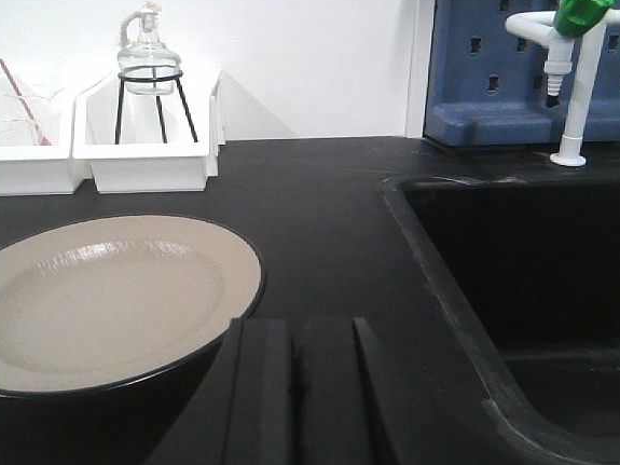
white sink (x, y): not in the image
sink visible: yes
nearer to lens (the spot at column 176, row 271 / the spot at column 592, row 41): the spot at column 176, row 271
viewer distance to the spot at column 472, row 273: 725mm
